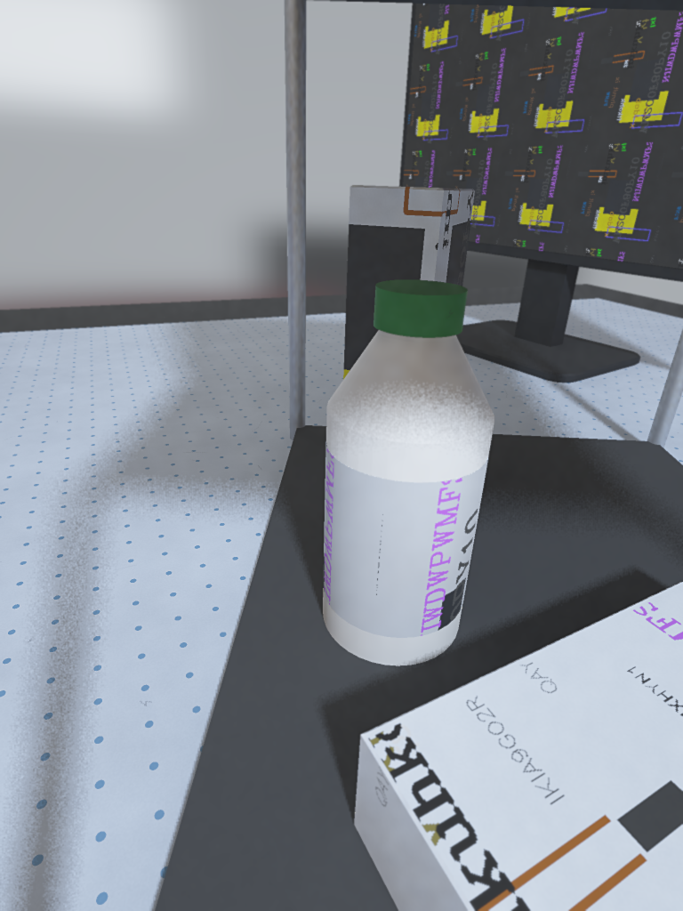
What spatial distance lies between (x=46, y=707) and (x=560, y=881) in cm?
18.2

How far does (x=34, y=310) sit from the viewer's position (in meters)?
3.807

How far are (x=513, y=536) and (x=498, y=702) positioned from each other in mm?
155

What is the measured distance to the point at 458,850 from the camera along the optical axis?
11.6cm

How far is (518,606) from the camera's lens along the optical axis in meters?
0.245

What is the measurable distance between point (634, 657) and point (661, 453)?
0.279 metres

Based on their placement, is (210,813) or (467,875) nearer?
(467,875)

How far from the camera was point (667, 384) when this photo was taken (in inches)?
15.44

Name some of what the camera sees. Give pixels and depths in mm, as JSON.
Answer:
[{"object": "monitor", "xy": [552, 157], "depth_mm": 593}]

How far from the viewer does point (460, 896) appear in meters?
0.109

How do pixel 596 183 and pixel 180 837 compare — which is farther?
pixel 596 183

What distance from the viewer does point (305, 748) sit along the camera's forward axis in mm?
180

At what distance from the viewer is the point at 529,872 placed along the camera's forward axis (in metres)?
0.112

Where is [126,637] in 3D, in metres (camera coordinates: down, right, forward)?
(0.080, -0.094, 0.235)

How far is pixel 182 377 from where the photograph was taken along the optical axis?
546mm

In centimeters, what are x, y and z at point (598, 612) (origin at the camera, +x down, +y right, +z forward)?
(7.1, 11.6, 24.3)

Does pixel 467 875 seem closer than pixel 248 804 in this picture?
Yes

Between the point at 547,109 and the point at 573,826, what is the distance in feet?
2.218
